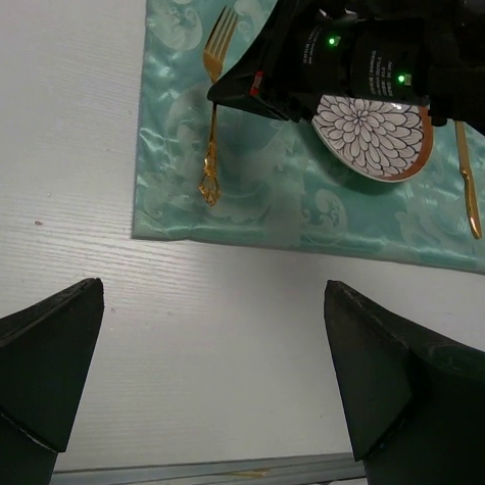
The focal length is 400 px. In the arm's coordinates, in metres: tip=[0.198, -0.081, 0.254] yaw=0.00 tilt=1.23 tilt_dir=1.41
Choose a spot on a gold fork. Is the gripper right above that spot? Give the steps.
Gold fork: pixel (219, 40)
Going straight down, the gripper lands at: (115, 338)
Gap right in the picture ≈ 0.068 m
Gap up in the picture ≈ 0.297 m
Picture right, in the arm's axes = (cos(yaw), sin(yaw)) = (cos(0.00), sin(0.00)) = (1.000, 0.000)
Picture up, in the arm's axes = (-sin(yaw), cos(yaw)) = (0.000, 1.000)
Move = gap right × picture right + gap up × picture up = 0.068 × (1.000, 0.000) + 0.297 × (0.000, 1.000) = (0.068, 0.297) m
Goal = tip + move = (0.198, -0.081) + (0.068, 0.297) = (0.266, 0.216) m
Length of the move = √(0.068² + 0.297²) = 0.305 m
Lined up (within 0.02 m)? 0.305 ≥ 0.02, so no
